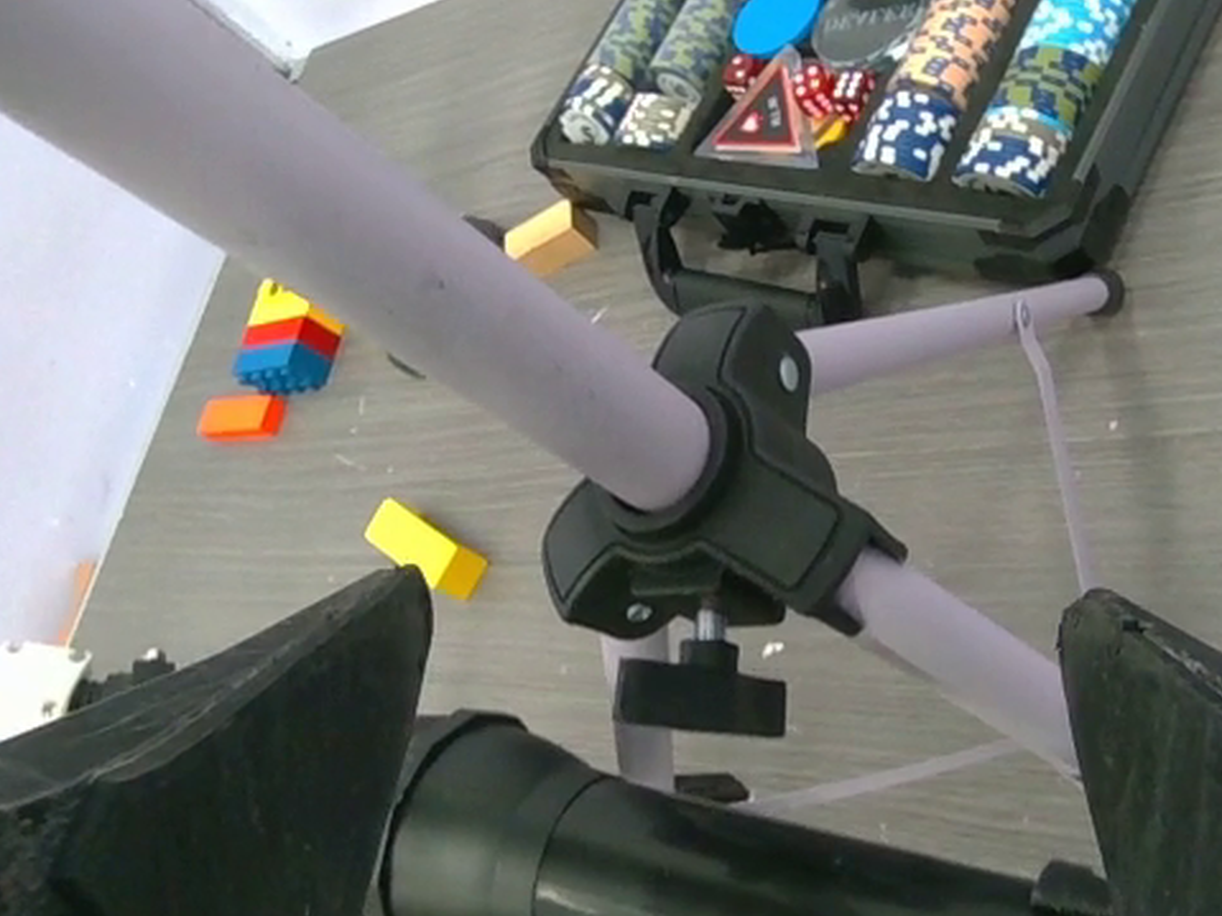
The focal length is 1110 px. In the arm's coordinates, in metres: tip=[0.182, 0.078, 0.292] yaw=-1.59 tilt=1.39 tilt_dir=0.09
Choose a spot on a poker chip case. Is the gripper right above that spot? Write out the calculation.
Poker chip case: pixel (996, 200)
Going straight down, the gripper lands at: (1190, 862)
Offset right in the picture ≈ -0.020 m
Offset up in the picture ≈ 0.249 m
Picture right, in the arm's axes = (cos(yaw), sin(yaw)) = (cos(-1.59), sin(-1.59)) = (-0.019, -1.000)
Picture up, in the arm's axes = (-sin(yaw), cos(yaw)) = (1.000, -0.019)
Move = offset right · picture right + offset up · picture up = -0.020 · (-0.019, -1.000) + 0.249 · (1.000, -0.019) = (0.249, 0.015) m
Goal = tip + move = (0.182, 0.078) + (0.249, 0.015) = (0.431, 0.093) m
Length of the move = √(0.249² + 0.015²) = 0.249 m
Lined up (within 0.02 m)? 0.249 ≥ 0.02, so no
